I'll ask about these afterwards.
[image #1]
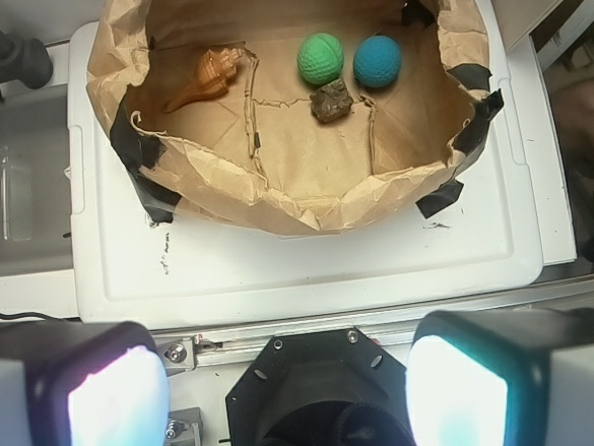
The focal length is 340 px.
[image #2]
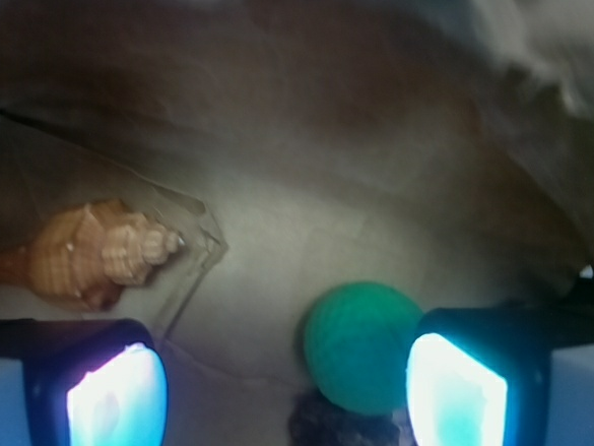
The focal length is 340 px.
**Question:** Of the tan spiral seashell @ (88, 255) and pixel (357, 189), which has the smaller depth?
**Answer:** the tan spiral seashell @ (88, 255)

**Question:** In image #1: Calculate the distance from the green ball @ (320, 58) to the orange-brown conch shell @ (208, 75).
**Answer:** 0.095 m

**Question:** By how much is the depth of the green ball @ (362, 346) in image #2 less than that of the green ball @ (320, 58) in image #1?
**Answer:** 0.179 m

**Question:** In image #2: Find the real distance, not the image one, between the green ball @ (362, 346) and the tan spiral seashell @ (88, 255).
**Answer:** 0.084 m

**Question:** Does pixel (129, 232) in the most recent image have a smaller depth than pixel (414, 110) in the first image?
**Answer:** yes

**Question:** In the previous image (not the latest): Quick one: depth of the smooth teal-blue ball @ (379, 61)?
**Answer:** 0.283 m

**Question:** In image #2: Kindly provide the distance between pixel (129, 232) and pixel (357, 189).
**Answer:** 0.081 m

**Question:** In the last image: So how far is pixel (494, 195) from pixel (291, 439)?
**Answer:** 0.116 m

